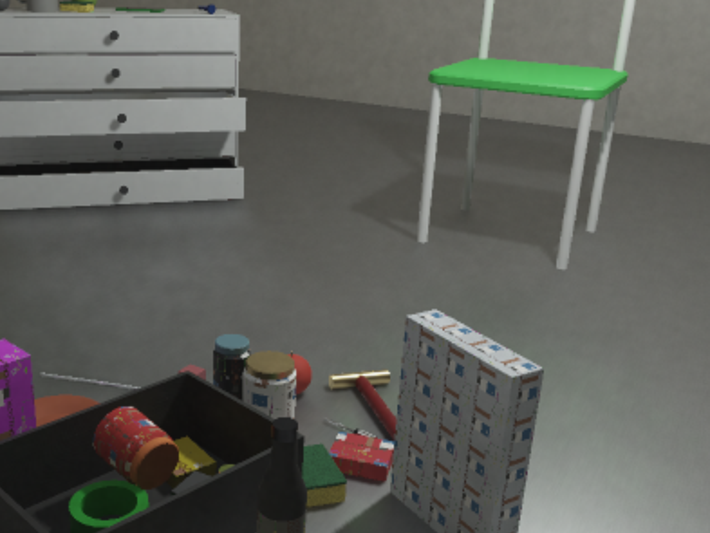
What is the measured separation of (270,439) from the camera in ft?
4.046

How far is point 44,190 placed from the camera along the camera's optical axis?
2471mm

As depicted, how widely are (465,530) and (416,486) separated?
4.07 inches

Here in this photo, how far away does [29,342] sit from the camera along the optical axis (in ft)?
5.474

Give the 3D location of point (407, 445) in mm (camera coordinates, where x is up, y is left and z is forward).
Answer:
(-255, -73, 1234)

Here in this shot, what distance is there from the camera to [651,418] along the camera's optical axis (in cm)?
156.5

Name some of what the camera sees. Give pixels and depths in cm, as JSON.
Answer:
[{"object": "jar", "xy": [136, 447], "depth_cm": 113.9}, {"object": "box", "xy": [465, 436], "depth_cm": 112.6}]

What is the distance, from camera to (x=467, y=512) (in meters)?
1.145

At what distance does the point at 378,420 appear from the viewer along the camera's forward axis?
148.6 centimetres

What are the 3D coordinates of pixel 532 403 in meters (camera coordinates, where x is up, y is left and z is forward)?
(-0.168, -0.214, 1.076)

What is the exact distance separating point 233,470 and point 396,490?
0.937ft

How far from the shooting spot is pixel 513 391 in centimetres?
104.8

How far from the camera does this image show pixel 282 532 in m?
1.022

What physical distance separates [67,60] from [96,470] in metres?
1.608
